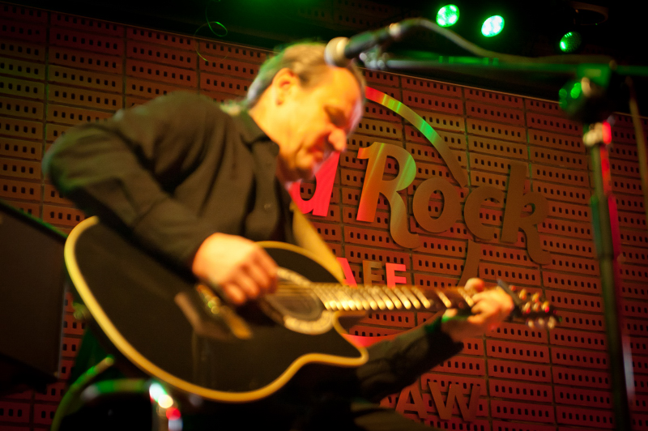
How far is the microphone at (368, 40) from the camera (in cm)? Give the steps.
Edge pixels: (325, 48), (412, 26)
True size across the line of sight ≈ 23.1 cm
Apparent size = sqrt((412 - 325)^2 + (48 - 26)^2) = 90 px
Focal length ≈ 730 px
Distance from the camera = focal length * true size / apparent size = 730 * 23.1 / 90 = 187.4 cm
